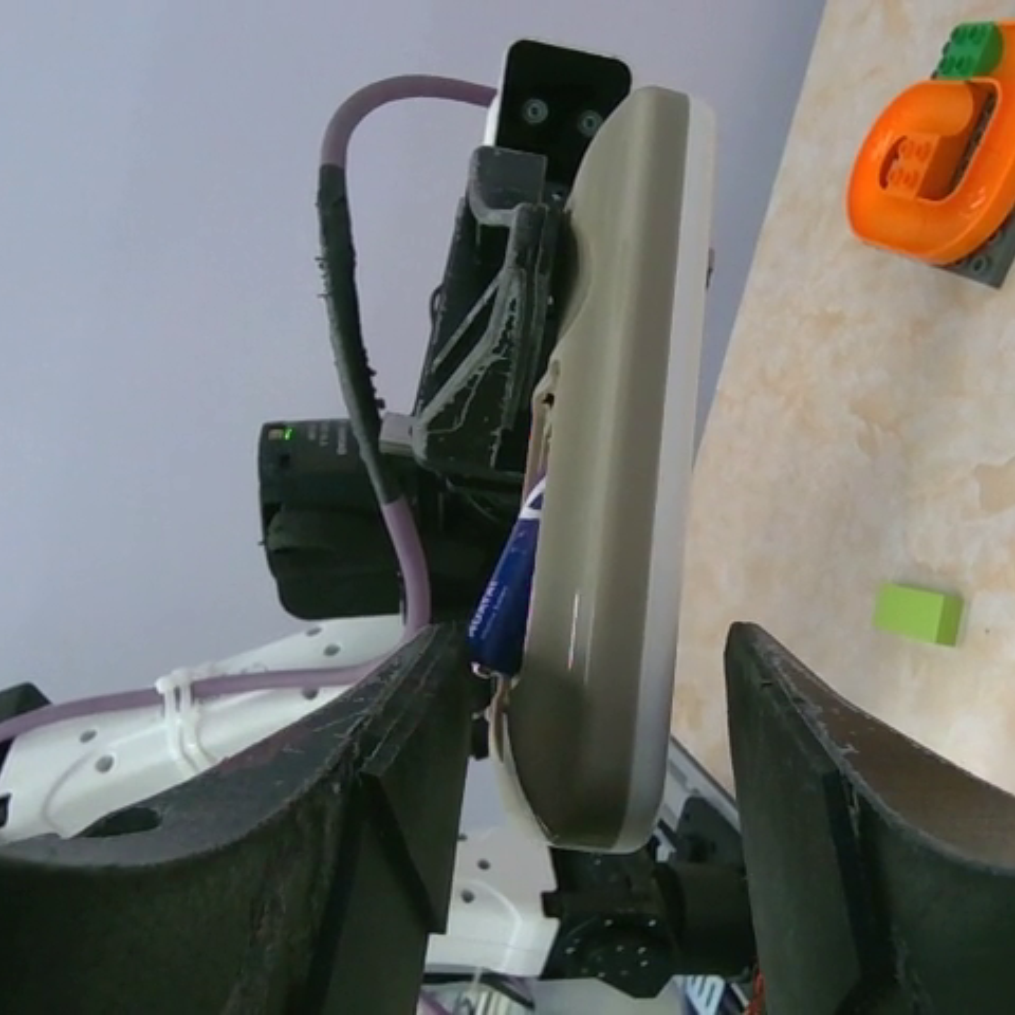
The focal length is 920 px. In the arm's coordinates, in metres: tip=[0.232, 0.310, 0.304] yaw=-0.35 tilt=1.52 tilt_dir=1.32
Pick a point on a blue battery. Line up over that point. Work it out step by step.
Blue battery: at (502, 612)
Going straight down, the gripper lands: right of the picture
Offset right in the picture ≈ -0.005 m
Offset up in the picture ≈ 0.005 m
Picture right, in the arm's axes = (cos(yaw), sin(yaw)) = (cos(-0.35), sin(-0.35)) = (0.939, -0.343)
Picture up, in the arm's axes = (-sin(yaw), cos(yaw)) = (0.343, 0.939)
Move = offset right · picture right + offset up · picture up = -0.005 · (0.939, -0.343) + 0.005 · (0.343, 0.939) = (-0.003, 0.006) m
Target = tip + move = (0.232, 0.310) + (-0.003, 0.006) = (0.229, 0.316) m
Distance to move = √((-0.003)² + 0.006²) = 0.007 m
Lined up to begin with (within 0.02 m)? 0.007 < 0.02, so yes
